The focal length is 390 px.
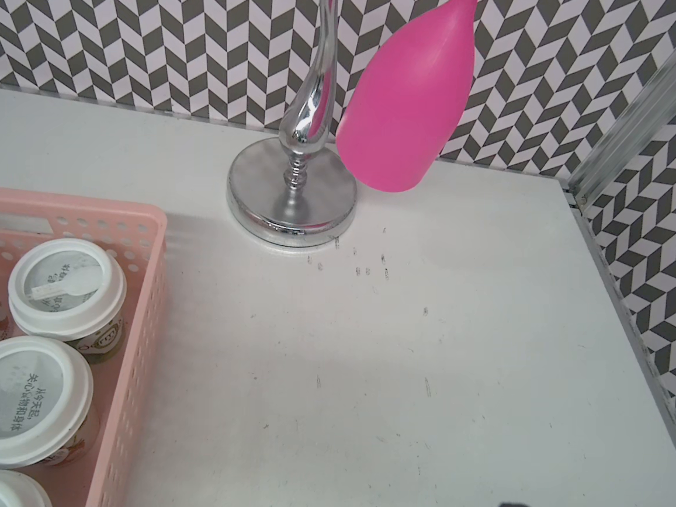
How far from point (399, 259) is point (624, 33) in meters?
0.343

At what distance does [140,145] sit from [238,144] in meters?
0.120

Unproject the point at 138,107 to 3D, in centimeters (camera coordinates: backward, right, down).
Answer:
(-49.3, -25.9, -17.6)

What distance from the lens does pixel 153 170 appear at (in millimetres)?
436

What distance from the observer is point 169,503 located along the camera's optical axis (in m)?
0.243

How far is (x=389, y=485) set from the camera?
0.297m

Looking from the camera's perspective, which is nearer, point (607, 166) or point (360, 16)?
point (360, 16)

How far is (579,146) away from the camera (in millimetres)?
616

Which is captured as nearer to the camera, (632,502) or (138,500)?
(138,500)

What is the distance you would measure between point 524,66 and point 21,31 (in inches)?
23.02

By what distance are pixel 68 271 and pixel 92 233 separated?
44 mm

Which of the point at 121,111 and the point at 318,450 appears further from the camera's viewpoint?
the point at 121,111

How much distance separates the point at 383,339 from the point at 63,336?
0.269 metres

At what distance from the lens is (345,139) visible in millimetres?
321

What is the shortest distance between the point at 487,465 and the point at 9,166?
541 millimetres

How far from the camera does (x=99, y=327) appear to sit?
24.5cm

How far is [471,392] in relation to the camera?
370mm

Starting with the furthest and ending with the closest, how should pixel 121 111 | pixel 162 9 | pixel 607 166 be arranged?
pixel 607 166 > pixel 121 111 > pixel 162 9

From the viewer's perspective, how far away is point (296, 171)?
1.399 ft

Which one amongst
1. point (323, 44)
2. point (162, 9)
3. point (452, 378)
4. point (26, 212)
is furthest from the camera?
point (162, 9)

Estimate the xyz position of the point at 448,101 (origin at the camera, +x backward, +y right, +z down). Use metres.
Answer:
(-0.291, 0.071, -0.093)

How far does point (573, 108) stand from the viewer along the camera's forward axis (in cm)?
57.5

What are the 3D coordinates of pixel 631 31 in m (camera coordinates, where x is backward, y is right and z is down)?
(-0.517, 0.313, -0.224)
